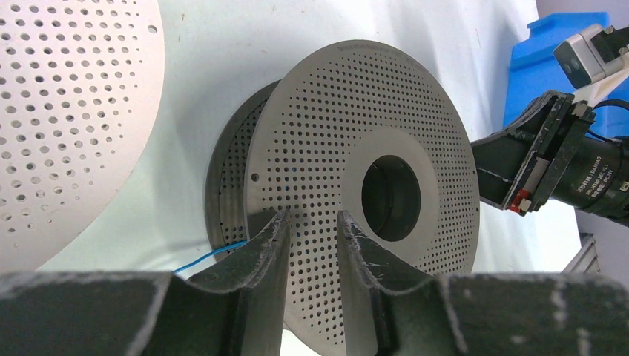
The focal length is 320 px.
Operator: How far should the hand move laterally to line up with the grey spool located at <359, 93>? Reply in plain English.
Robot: Lining my fingers up with the grey spool located at <359, 93> takes a sideways move of 1.1 inches right.
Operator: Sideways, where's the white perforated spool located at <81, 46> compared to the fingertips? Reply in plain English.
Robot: Measured sideways from the fingers, the position of the white perforated spool located at <81, 46> is 3.2 inches left.
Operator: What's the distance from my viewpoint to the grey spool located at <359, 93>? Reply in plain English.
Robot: The picture puts the grey spool located at <359, 93> at a depth of 7.5 inches.
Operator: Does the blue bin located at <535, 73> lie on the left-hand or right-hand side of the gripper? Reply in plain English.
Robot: Aligning the TCP with the blue bin located at <535, 73> requires a shift to the right.
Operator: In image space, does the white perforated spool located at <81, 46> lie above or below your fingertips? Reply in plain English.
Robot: The white perforated spool located at <81, 46> appears above the fingertips in the shot.
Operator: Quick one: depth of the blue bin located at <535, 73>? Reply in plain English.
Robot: Seen from the camera, the blue bin located at <535, 73> lies at a depth of 16.9 inches.
